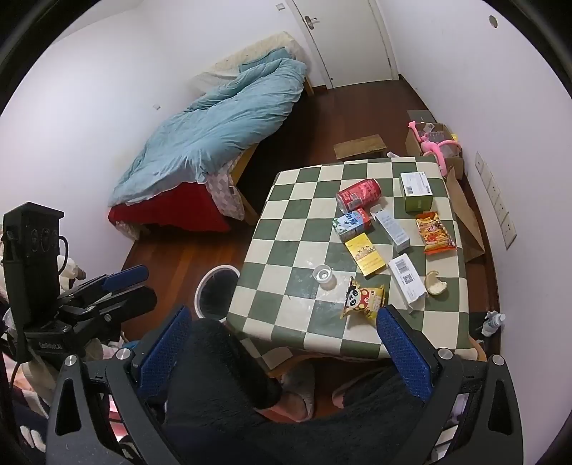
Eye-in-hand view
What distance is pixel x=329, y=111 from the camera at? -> roughly 186.1cm
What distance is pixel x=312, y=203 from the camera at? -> roughly 64.3cm
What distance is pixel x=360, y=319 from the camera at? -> roughly 41.2cm
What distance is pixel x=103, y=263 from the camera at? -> roughly 159.6cm
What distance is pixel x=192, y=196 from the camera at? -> roughly 113.6cm
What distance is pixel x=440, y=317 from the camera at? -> roughly 33.7cm
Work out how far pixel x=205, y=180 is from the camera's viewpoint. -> roughly 91.4cm
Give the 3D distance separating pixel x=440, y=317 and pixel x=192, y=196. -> roughly 121.3cm
